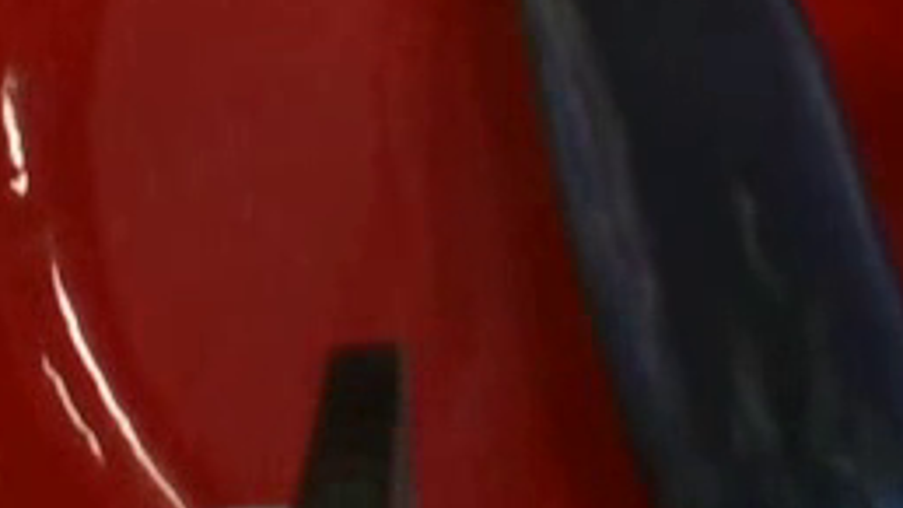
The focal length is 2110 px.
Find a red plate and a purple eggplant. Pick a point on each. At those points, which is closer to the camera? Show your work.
Red plate: pixel (148, 106), depth ≈ 31.0 cm
Purple eggplant: pixel (747, 306), depth ≈ 24.6 cm
Compare the depths: 24.6 < 31.0
Closer to the camera: purple eggplant
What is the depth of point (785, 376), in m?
0.24
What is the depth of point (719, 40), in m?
0.26
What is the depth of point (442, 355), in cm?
29.1
